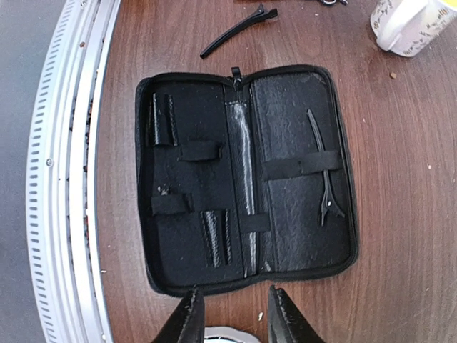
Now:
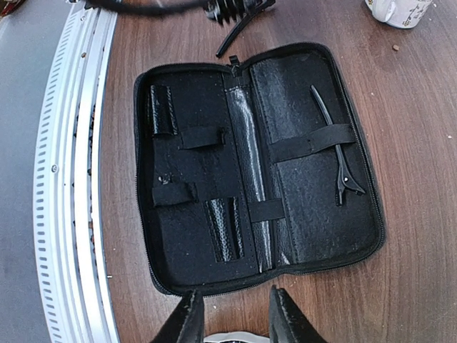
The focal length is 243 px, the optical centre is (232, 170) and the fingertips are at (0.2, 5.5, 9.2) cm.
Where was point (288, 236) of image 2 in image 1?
[272, 247]
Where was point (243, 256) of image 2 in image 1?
[231, 263]
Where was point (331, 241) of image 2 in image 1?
[310, 254]
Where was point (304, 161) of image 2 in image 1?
[293, 182]
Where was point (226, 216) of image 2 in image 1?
[218, 227]
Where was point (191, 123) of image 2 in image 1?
[191, 135]
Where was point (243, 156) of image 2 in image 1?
[238, 170]
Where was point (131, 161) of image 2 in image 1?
[128, 164]
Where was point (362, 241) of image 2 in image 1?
[337, 256]
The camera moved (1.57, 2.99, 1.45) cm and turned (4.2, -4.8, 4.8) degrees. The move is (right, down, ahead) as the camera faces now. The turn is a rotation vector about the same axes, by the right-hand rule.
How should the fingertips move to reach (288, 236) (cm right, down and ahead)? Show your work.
Match in image 1: (272, 247)
Lens distortion: small
Corrected for the turn = (272, 247) rotated by (-4.2, 4.8, -4.8) degrees = (302, 264)
Parallax in y = 264 − 236 = 28 px
Pixels from centre = 264 − 170 = 94 px
Depth = (focal length × move down − pixels from centre × move ahead) ÷ parallax = (243 × 2.99 − 94 × 1.45) ÷ 28 = (726.57 − 136.3) ÷ 28 = 590.27 ÷ 28 = 21.1 cm
Right of the camera ≈ 5.1 cm
Down from the camera ≈ 6.0 cm
From the fingertips = (right, down, depth) − fingertips = (5.1, 6.0, 21.1) − (0.2, 5.5, 9.2) = (4.9, 0.5, 11.9) cm
Between the fingers? no
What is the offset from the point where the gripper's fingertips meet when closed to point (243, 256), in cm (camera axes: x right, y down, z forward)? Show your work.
Match in image 1: (231, 263)
Lens distortion: small
Corrected for the turn = (231, 263) rotated by (-4.2, 4.8, -4.8) degrees = (261, 283)
Parallax in y = 283 − 256 = 27 px
Pixels from centre = 283 − 170 = 113 px
Depth = (focal length × move down − pixels from centre × move ahead) ÷ parallax = (243 × 2.99 − 113 × 1.45) ÷ 27 = (726.57 − 163.85) ÷ 27 = 562.72 ÷ 27 = 20.8 cm
Right of the camera ≈ 1.0 cm
Down from the camera ≈ 7.8 cm
From the fingertips = (right, down, depth) − fingertips = (1.0, 7.8, 20.8) − (0.2, 5.5, 9.2) = (0.8, 2.3, 11.6) cm
Between the fingers? no
